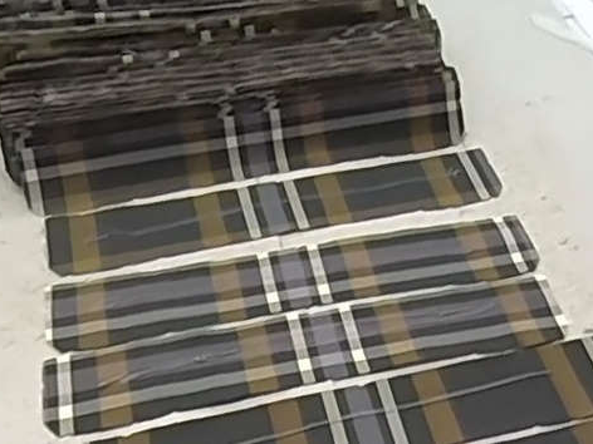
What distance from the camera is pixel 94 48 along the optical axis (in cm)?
44.8

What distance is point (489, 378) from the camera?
14.40 inches

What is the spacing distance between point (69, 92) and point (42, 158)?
0.137 feet

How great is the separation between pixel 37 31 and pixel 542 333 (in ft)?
1.126

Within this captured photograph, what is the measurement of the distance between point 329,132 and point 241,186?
6.6cm

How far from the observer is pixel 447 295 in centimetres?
39.5

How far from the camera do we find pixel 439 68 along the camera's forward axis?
1.522ft

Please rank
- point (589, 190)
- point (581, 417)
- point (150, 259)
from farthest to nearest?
point (589, 190) > point (150, 259) > point (581, 417)

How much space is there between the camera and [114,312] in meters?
0.377

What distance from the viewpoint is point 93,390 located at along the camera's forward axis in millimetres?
351

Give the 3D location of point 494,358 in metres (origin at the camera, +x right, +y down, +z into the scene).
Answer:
(0.100, 0.069, 0.372)

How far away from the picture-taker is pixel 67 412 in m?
0.344

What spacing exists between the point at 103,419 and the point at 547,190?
283 millimetres

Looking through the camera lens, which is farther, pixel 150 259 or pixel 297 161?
pixel 297 161

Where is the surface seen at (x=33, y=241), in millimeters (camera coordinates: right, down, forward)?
(-141, 10, 405)

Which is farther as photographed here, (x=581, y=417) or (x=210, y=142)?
(x=210, y=142)

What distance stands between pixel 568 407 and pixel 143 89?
288 millimetres

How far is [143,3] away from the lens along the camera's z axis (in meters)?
0.480

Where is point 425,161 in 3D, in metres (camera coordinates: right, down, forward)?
(0.080, -0.038, 0.458)

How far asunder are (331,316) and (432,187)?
0.114 meters

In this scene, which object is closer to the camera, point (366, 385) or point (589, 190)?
point (366, 385)

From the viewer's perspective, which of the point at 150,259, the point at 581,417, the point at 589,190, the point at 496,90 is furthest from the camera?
the point at 496,90

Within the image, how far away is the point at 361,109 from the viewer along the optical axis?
45.8 cm
